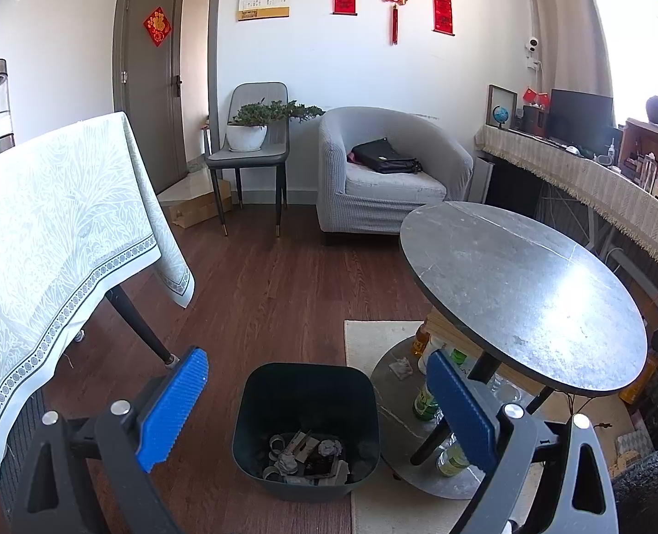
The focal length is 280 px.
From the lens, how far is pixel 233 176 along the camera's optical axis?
1731 mm

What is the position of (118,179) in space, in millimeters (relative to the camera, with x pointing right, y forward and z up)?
(-341, 350, 146)

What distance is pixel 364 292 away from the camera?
1108mm

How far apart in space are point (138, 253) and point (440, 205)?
566mm

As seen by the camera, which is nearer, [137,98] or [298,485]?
[298,485]

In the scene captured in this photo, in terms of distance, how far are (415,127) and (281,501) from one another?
170.5cm

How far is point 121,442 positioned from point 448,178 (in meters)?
1.37

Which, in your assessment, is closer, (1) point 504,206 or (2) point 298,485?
(2) point 298,485

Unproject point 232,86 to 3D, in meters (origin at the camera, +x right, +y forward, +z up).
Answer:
(-0.583, 1.419, 1.129)

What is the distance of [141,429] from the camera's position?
0.194 ft

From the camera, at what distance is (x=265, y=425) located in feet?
1.80

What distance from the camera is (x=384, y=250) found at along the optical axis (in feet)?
4.58

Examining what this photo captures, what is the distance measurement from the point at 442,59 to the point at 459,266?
5.635ft

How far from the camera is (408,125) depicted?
4.652 feet

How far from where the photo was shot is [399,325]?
961 mm

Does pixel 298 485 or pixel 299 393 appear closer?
pixel 298 485

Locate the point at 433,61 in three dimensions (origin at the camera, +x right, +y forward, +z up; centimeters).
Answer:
(66.8, 132.0, 127.6)

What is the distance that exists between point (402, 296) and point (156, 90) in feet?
8.22

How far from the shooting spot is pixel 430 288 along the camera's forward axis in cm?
29.1

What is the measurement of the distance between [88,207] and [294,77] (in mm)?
1531

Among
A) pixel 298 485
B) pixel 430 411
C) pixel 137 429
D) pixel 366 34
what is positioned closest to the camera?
pixel 137 429

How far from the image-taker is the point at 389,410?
55.2 centimetres

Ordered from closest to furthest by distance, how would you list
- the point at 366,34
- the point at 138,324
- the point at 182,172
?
the point at 138,324, the point at 366,34, the point at 182,172
